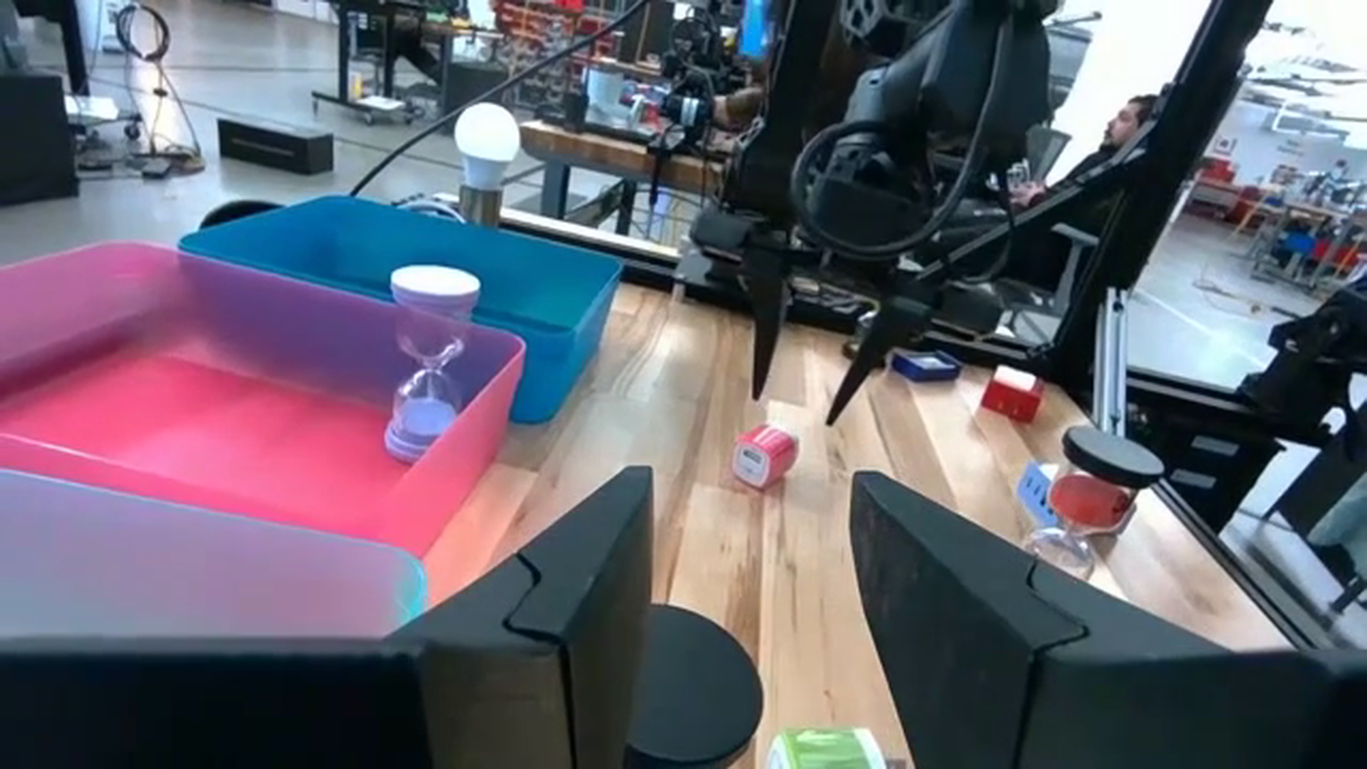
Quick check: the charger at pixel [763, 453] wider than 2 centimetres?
Yes.
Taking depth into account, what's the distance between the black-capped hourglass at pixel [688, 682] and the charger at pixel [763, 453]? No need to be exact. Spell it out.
Twenty-five centimetres.
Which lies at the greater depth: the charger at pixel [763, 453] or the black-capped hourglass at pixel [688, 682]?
The charger.
